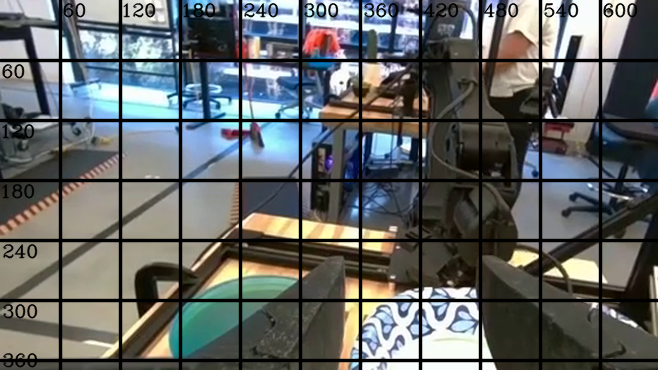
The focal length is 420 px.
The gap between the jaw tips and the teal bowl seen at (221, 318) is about 27.1 centimetres.
